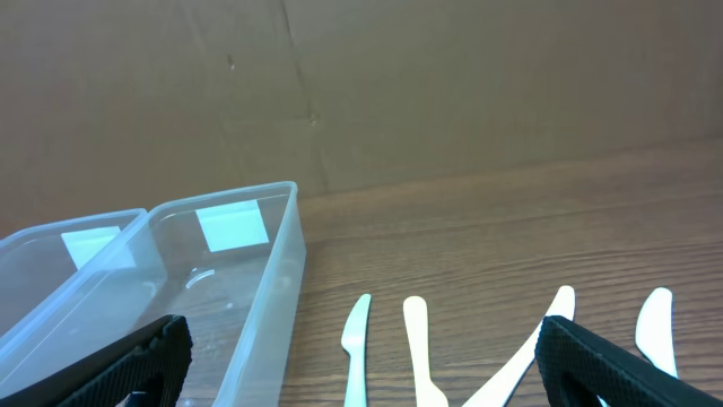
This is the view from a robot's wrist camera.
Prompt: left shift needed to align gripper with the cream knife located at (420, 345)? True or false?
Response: false

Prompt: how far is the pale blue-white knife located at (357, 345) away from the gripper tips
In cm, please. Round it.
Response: 25 centimetres

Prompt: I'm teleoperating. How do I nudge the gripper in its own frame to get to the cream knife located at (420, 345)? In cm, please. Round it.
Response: right: 5 centimetres, down: 17 centimetres and forward: 17 centimetres

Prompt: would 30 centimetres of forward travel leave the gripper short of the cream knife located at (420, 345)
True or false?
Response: false

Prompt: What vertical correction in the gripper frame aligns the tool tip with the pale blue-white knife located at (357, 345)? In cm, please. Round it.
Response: down: 18 centimetres

